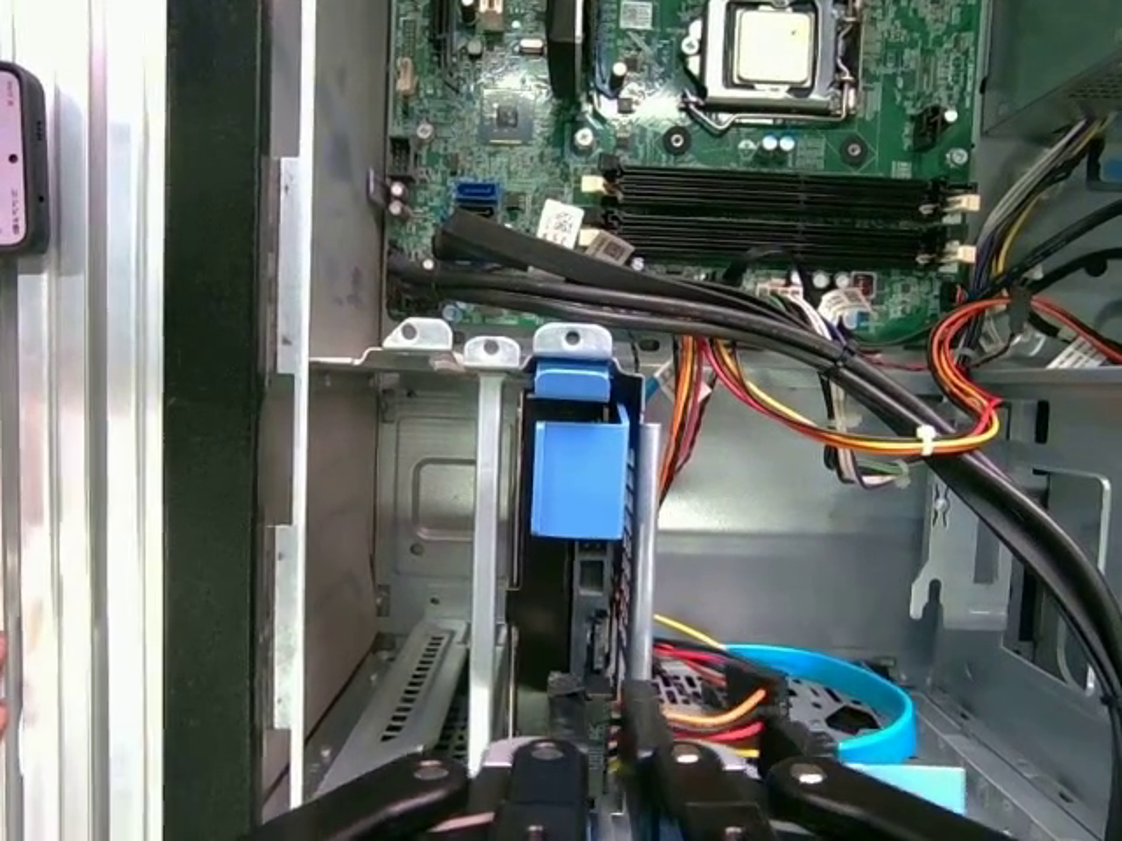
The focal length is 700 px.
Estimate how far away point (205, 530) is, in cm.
13.9
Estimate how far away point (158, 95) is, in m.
0.304
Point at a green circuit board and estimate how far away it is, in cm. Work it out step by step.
Location: (917, 42)
Endpoints: (391, 128), (972, 128)
Size in the image = 972 - 391 = 581 px
True size ≈ 24.5 cm
Distance = focal length * true size / size in the image = 700 * 24.5 / 581 = 29.5 cm
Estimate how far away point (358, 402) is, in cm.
27.0
